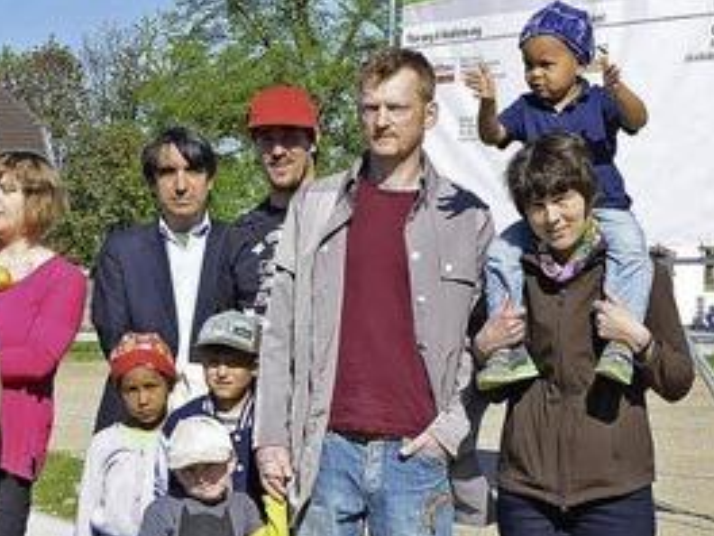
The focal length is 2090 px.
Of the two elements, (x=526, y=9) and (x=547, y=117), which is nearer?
(x=547, y=117)

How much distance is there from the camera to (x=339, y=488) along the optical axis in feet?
19.7

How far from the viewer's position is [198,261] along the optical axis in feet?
22.0

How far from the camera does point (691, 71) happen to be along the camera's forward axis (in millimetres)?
15753

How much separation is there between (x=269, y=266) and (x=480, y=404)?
0.93 meters

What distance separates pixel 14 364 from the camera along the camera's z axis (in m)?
6.78

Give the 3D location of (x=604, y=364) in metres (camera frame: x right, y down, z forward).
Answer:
(0.65, 0.25, 5.57)

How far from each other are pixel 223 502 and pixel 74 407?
2299 cm

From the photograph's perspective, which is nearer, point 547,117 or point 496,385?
point 496,385

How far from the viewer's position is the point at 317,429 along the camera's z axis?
19.6 feet

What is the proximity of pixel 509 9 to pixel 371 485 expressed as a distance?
11.5 m

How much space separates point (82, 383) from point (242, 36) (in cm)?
2399

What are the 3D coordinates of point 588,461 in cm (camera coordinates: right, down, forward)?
(62, 52, 567)

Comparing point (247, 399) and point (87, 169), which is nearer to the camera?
point (247, 399)

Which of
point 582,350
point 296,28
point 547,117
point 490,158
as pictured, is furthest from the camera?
point 296,28

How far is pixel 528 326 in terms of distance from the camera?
5778 mm

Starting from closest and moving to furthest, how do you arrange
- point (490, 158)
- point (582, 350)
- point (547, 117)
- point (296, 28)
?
1. point (582, 350)
2. point (547, 117)
3. point (490, 158)
4. point (296, 28)

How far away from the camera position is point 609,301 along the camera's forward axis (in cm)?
565

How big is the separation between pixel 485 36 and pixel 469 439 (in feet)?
37.8

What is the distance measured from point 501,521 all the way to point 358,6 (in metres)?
52.3

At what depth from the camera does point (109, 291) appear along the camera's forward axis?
672cm

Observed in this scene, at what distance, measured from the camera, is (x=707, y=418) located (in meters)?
30.8

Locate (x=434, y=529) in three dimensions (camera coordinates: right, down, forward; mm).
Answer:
(218, 741, 5964)
